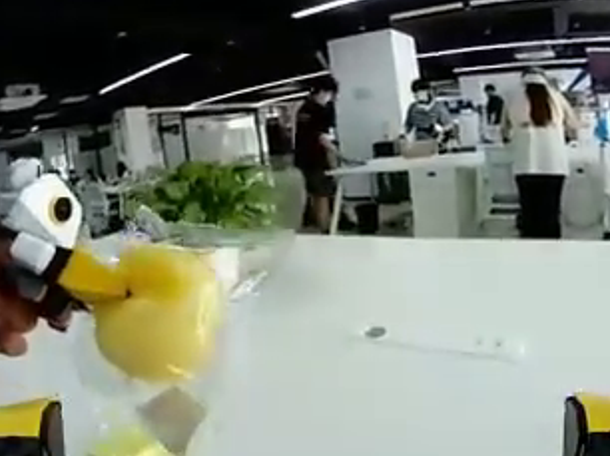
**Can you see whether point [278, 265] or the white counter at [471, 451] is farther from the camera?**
Point [278, 265].

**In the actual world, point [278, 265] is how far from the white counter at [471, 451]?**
32.1 inches.

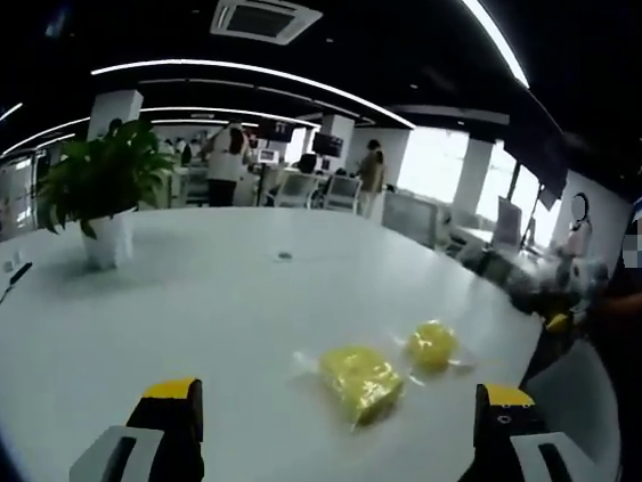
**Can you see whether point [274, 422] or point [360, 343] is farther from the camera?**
Point [360, 343].

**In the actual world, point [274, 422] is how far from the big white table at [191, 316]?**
8.7 inches.

